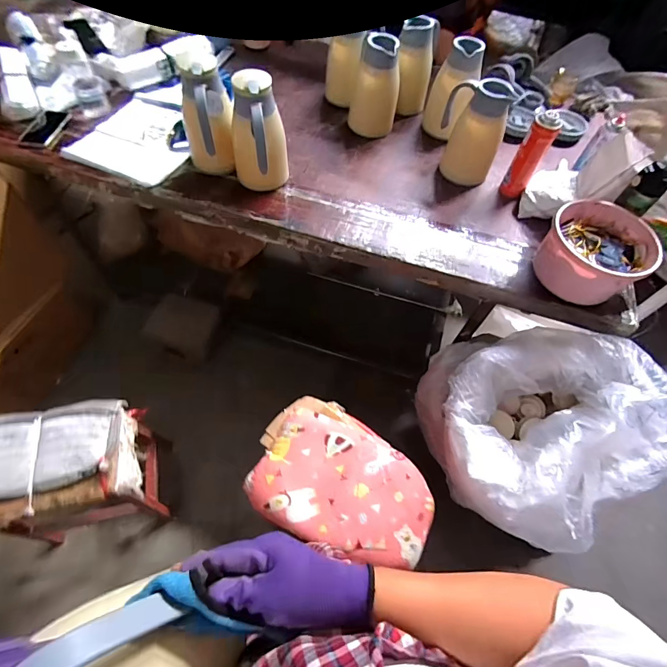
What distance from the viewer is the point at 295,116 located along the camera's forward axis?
1256mm

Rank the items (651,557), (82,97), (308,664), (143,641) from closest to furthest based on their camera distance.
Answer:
(308,664), (143,641), (82,97), (651,557)

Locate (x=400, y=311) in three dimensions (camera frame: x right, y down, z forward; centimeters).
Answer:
(30.4, -10.1, 169.8)

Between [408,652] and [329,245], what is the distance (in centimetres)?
82.3

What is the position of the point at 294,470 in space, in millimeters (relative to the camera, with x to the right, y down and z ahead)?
(-87, 306, 836)

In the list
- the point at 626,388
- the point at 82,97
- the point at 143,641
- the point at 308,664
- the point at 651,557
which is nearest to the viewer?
the point at 308,664

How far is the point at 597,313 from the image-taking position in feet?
2.999

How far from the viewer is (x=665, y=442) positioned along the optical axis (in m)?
0.799

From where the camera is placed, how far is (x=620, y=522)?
1.324m

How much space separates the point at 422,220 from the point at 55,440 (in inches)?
41.18

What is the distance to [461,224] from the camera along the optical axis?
103.9cm

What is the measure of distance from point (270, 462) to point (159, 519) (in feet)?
2.211

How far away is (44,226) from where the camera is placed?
1.252 meters

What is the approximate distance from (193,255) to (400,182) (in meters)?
1.002

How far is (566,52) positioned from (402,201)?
56.27 inches

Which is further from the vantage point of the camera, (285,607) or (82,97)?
(82,97)

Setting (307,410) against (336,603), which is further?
(307,410)

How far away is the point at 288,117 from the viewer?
1.252 m

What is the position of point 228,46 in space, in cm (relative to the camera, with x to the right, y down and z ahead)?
(-40.7, -110.9, 144.9)

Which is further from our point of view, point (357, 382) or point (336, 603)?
point (357, 382)

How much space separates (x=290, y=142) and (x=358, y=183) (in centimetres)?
27.6

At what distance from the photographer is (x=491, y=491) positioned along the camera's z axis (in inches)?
30.97

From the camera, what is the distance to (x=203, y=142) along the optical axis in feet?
3.116
